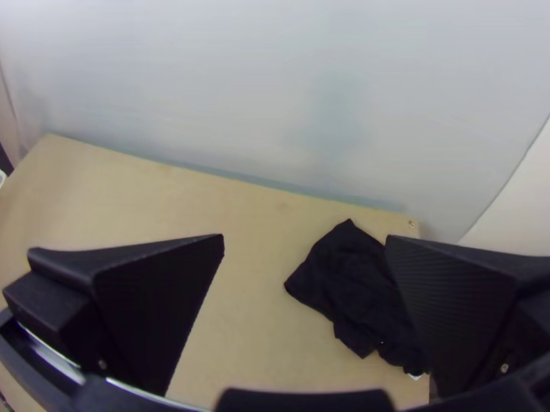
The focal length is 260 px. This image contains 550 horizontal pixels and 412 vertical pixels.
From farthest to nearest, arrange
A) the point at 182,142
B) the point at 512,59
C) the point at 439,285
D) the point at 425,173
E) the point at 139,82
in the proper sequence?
the point at 182,142 > the point at 425,173 > the point at 139,82 > the point at 512,59 > the point at 439,285

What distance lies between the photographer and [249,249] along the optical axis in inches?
19.19

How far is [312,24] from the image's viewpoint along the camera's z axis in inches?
13.89

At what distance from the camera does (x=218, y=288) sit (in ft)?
1.42

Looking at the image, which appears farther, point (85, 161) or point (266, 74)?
point (85, 161)

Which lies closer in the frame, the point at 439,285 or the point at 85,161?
the point at 439,285

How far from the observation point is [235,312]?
41.0 centimetres

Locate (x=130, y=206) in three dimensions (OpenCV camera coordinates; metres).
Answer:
(-0.322, 0.009, 0.520)

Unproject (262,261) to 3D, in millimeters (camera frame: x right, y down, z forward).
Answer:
(-24, 101, 473)

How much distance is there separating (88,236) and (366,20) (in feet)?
2.21

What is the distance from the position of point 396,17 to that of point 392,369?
588 millimetres

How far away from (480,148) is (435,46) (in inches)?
11.12

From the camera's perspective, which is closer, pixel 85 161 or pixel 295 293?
pixel 295 293

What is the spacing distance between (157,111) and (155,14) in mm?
233

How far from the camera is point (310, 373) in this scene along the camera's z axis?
34.9 centimetres

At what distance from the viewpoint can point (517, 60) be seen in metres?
0.28

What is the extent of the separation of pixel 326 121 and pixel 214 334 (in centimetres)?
44.4

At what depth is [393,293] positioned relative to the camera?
0.40 m

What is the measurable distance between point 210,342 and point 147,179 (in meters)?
0.39

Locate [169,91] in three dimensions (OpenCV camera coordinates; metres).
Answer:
(-0.240, -0.241, 0.505)

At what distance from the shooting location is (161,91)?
20.01 inches

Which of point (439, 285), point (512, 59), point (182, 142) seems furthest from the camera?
point (182, 142)

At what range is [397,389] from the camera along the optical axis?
322 mm
